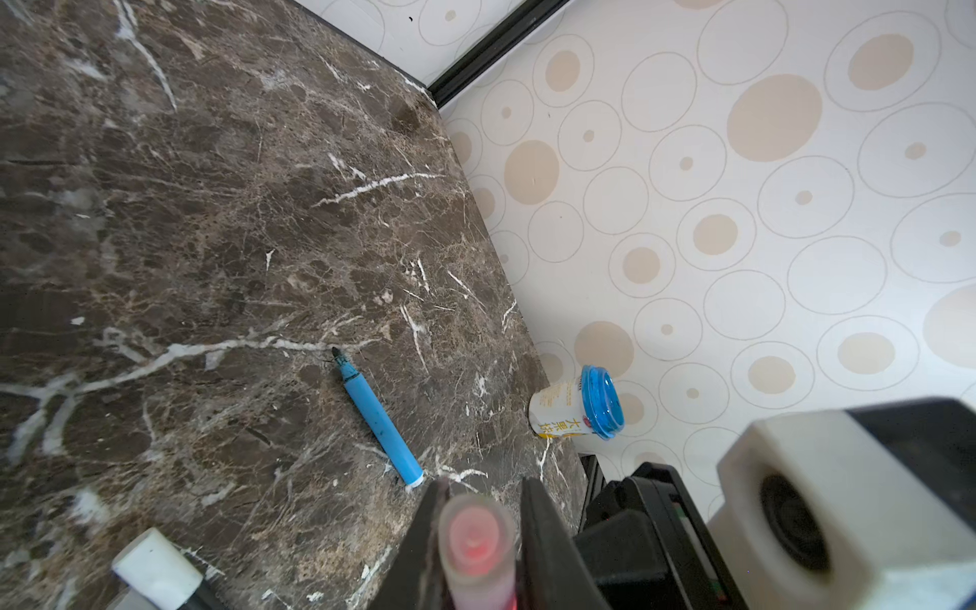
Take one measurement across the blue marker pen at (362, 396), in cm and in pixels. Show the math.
Physical span ≈ 12.1 cm
Edge pixels: (332, 348), (418, 484)
Apparent span = √((418 - 332)² + (484 - 348)²) = 161 px
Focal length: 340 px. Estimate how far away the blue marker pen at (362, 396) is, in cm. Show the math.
Depth = focal length · physical span / apparent span = 340 · 12.1 / 161 = 25.6 cm
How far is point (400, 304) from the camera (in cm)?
34.8
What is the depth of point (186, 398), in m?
0.18
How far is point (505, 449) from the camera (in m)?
0.42
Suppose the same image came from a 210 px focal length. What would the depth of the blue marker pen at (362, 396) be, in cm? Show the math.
Depth = focal length · physical span / apparent span = 210 · 12.1 / 161 = 15.8 cm
